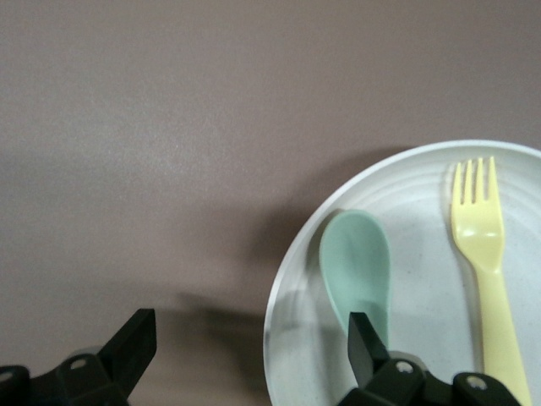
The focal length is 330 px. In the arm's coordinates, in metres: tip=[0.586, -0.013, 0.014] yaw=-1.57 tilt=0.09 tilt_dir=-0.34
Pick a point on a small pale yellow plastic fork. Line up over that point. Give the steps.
Small pale yellow plastic fork: pixel (476, 211)
Where the gripper would land: (253, 320)
Offset right in the picture ≈ 0.121 m
Offset up in the picture ≈ 0.058 m
Picture right, in the arm's axes = (cos(yaw), sin(yaw)) = (cos(-1.57), sin(-1.57)) = (0.001, -1.000)
Picture up, in the arm's axes = (-sin(yaw), cos(yaw)) = (1.000, 0.001)
Move = offset right × picture right + offset up × picture up = 0.121 × (0.001, -1.000) + 0.058 × (1.000, 0.001) = (0.058, -0.121) m
Goal = tip + move = (0.586, -0.013) + (0.058, -0.121) = (0.644, -0.134) m
Length of the move = √(0.058² + (-0.121)²) = 0.134 m
Already lined up (within 0.02 m)? 0.134 ≥ 0.02, so no
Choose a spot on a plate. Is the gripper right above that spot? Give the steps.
Plate: pixel (404, 189)
Where the gripper would land: (253, 320)
Offset right in the picture ≈ 0.083 m
Offset up in the picture ≈ 0.070 m
Picture right, in the arm's axes = (cos(yaw), sin(yaw)) = (cos(-1.57), sin(-1.57)) = (0.001, -1.000)
Picture up, in the arm's axes = (-sin(yaw), cos(yaw)) = (1.000, 0.001)
Move = offset right × picture right + offset up × picture up = 0.083 × (0.001, -1.000) + 0.070 × (1.000, 0.001) = (0.070, -0.083) m
Goal = tip + move = (0.586, -0.013) + (0.070, -0.083) = (0.656, -0.096) m
Length of the move = √(0.070² + (-0.083)²) = 0.109 m
Lined up (within 0.02 m)? 0.109 ≥ 0.02, so no
